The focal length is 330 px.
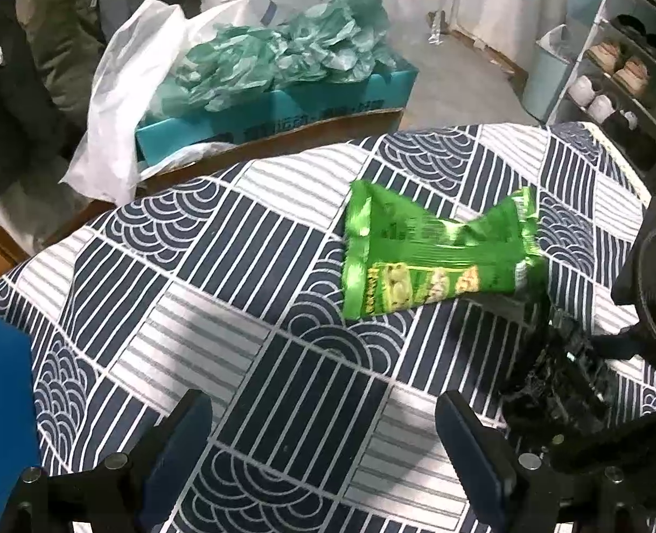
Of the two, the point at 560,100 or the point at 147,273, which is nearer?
the point at 147,273

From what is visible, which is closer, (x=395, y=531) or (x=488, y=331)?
(x=395, y=531)

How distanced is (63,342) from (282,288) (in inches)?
6.08

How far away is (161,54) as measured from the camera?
0.916ft

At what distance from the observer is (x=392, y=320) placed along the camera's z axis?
197mm

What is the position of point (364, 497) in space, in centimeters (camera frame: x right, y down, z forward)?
(2.0, 12.2, 14.3)

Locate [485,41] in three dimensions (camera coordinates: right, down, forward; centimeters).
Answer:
(78.1, -115.7, 123.4)

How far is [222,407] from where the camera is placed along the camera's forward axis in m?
0.16

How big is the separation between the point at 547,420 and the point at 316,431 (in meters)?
0.14

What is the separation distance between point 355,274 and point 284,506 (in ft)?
0.45

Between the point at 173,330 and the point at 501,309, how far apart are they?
0.698 feet

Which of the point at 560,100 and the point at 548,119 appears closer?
the point at 560,100

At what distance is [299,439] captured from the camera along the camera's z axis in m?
0.16

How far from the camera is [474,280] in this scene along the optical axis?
0.17m

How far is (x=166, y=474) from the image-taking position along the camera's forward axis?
0.07 m

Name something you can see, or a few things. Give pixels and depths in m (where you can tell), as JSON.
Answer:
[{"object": "shoe rack", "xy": [636, 65]}, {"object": "navy-and-white patterned cloth", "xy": [227, 286], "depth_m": 0.194}, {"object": "green snack bag", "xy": [432, 259], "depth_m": 0.174}, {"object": "black snack bag", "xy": [556, 383], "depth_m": 0.150}, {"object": "white plastic bag", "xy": [125, 103], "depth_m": 0.271}]

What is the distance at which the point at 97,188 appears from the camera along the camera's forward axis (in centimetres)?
30.7

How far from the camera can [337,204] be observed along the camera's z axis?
0.738 feet
